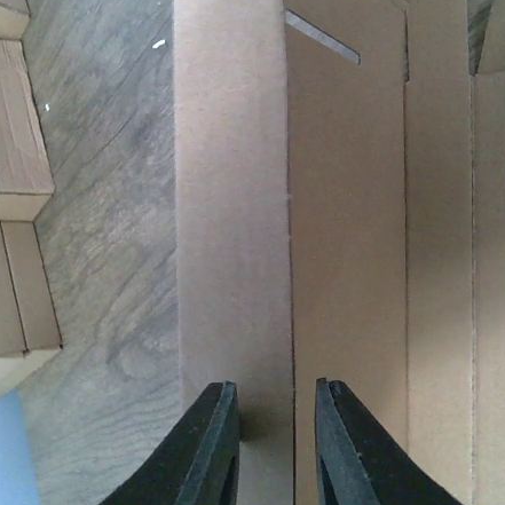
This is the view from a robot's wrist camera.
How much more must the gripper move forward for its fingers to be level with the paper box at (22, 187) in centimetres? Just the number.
32.1
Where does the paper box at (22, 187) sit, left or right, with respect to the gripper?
left
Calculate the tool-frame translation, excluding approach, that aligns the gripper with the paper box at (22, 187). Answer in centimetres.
left 23.2, down 5.1
